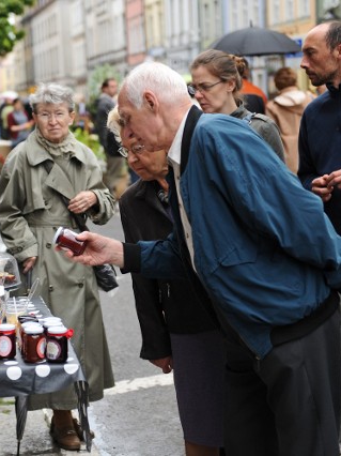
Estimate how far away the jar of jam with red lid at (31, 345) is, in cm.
371.9
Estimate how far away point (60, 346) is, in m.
3.723
